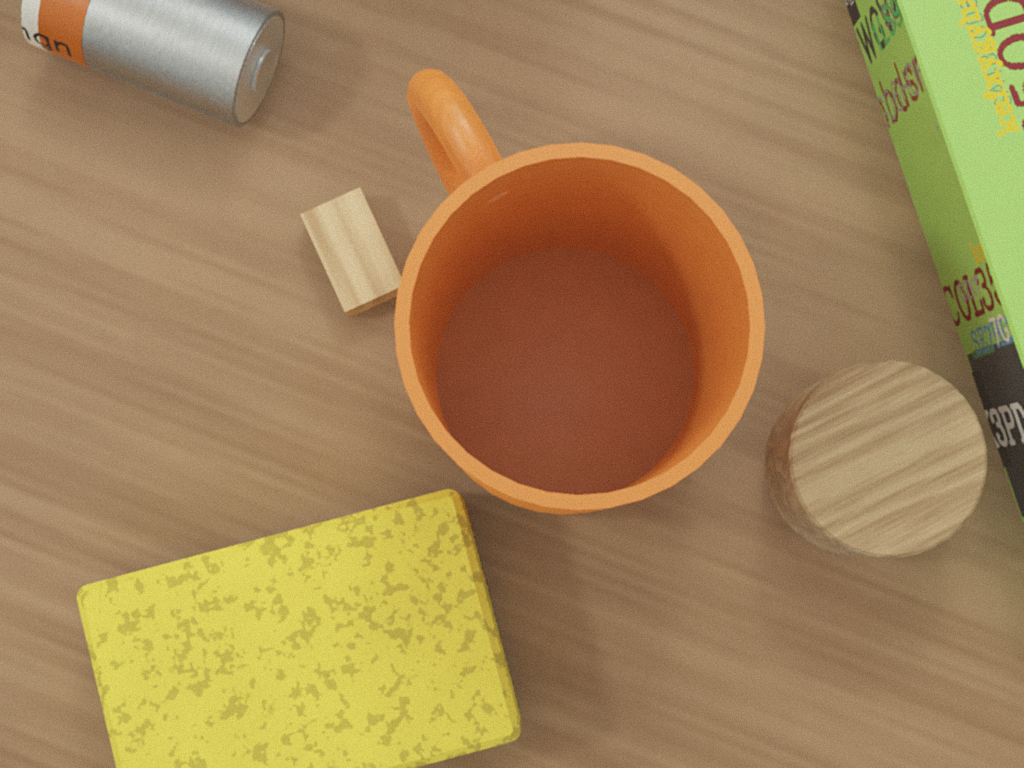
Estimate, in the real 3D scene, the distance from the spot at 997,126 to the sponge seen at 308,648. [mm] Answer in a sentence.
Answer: The distance is about 215 millimeters.
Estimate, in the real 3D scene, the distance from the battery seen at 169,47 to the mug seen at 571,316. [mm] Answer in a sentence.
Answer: The distance is about 126 millimeters.
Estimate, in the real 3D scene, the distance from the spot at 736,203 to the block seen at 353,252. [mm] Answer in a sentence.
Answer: The distance is about 106 millimeters.
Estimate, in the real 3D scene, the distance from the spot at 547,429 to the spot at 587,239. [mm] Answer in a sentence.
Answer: The distance is about 52 millimeters.
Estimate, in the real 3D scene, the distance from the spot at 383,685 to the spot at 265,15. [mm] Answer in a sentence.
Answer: The distance is about 174 millimeters.
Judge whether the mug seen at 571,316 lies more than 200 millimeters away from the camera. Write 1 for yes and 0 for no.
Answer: 1
